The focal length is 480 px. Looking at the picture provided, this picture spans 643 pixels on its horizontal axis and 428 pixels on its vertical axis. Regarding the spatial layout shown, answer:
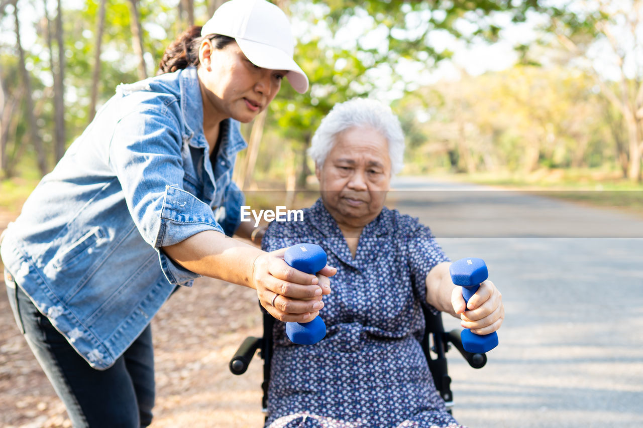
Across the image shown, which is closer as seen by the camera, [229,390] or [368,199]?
[368,199]

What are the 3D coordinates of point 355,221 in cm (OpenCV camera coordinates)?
(14, 3, 199)

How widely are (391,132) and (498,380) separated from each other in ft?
6.69

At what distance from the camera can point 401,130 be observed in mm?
2033

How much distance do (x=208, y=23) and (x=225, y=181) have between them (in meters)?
0.61

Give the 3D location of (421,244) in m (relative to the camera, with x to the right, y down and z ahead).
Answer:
(0.39, 0.12, 1.89)

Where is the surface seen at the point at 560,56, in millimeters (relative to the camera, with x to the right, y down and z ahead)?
(10957, -7212, 22172)

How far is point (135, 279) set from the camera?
60.4 inches

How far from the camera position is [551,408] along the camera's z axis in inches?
111

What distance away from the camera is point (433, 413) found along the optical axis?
164 cm

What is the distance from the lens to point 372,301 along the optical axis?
179cm

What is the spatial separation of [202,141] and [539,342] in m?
3.27

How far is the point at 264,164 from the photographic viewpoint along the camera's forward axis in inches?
1305

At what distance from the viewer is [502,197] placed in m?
2.48

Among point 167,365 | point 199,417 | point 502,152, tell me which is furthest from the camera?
point 502,152

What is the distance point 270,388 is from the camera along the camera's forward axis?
185 centimetres

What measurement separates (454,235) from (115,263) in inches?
59.6

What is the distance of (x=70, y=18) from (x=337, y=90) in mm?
12531

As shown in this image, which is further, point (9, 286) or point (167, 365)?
point (167, 365)

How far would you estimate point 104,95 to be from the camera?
16953 millimetres

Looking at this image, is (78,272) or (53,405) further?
(53,405)

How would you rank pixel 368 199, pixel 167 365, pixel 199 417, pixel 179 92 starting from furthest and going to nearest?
pixel 167 365
pixel 199 417
pixel 368 199
pixel 179 92

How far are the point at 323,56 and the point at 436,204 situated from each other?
872cm
